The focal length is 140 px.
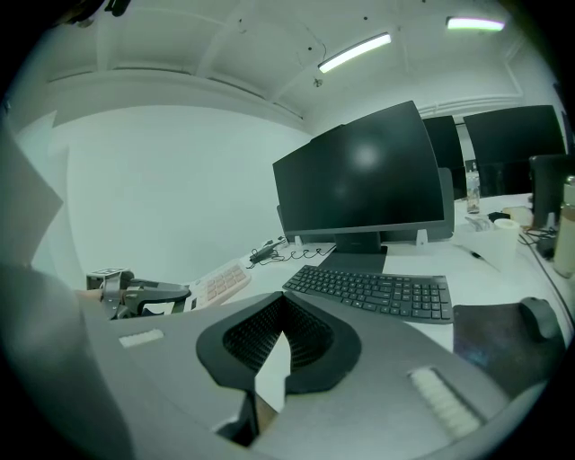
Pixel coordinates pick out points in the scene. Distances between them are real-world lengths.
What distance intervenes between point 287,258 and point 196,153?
148.2 centimetres

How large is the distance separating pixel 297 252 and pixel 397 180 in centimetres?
50.2

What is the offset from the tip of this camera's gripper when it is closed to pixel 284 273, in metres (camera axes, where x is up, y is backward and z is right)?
(-0.114, -0.378, -0.005)

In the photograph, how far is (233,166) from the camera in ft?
4.87

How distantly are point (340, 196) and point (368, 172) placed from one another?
0.10m

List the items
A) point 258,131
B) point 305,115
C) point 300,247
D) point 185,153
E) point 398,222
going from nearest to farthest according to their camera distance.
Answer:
1. point 398,222
2. point 300,247
3. point 185,153
4. point 258,131
5. point 305,115

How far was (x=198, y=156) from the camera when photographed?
1.21m

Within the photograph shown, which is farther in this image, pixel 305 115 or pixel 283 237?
pixel 305 115

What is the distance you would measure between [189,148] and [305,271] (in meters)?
1.65

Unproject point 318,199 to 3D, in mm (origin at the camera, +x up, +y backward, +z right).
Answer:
(95, -427, 100)

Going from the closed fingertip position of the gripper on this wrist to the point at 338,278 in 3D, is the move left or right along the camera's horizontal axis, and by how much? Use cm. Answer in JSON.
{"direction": "right", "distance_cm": 14.5}

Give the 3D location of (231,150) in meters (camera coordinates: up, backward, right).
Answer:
(0.970, -1.485, -0.700)

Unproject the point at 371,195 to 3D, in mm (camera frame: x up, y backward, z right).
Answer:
(85, -313, 217)

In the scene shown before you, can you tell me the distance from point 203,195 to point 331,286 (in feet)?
4.61

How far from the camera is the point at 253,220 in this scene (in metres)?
1.59

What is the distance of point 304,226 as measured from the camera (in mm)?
491

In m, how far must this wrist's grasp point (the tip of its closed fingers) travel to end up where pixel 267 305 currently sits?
0.02

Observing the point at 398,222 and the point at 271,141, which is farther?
the point at 271,141

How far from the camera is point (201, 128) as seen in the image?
123.2cm

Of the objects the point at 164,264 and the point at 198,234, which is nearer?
the point at 164,264

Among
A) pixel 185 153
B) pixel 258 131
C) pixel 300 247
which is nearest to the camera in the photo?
pixel 300 247

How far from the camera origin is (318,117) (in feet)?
8.50

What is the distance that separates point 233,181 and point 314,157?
1.32m

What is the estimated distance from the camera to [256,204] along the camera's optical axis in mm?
1642

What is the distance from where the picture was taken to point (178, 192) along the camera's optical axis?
3.471 feet

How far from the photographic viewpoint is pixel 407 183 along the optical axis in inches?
9.73

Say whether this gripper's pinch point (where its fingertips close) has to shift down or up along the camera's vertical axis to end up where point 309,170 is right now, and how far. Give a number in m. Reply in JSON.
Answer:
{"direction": "up", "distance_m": 0.246}
